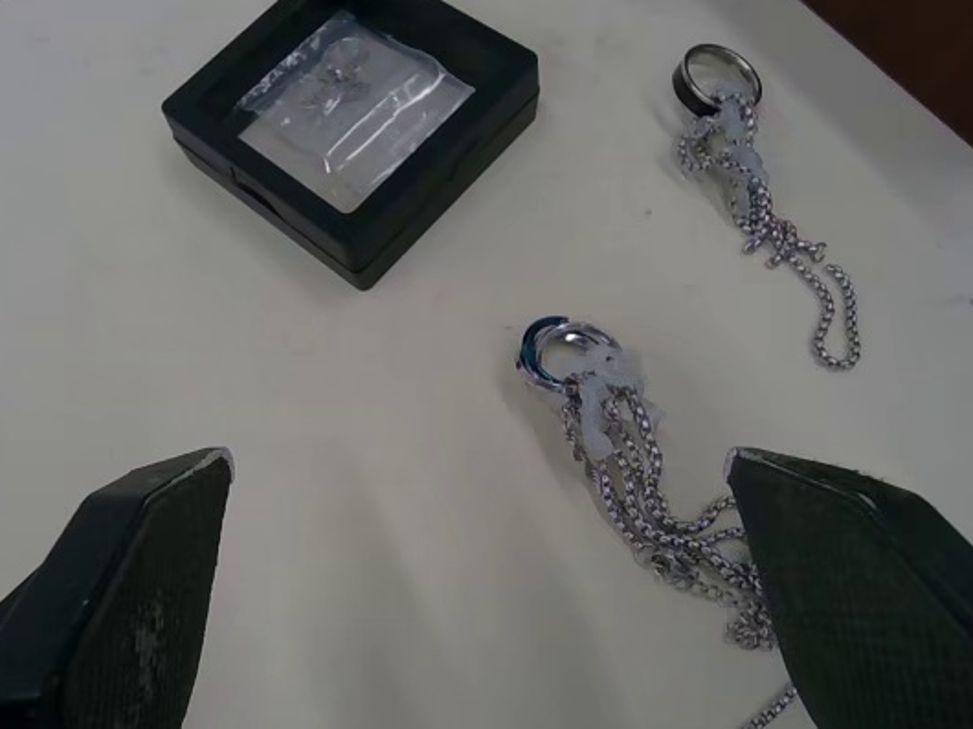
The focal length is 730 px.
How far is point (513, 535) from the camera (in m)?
0.151
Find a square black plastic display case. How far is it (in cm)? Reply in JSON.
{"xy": [357, 245], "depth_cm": 16.0}
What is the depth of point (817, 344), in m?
0.157
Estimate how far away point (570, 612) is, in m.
0.144
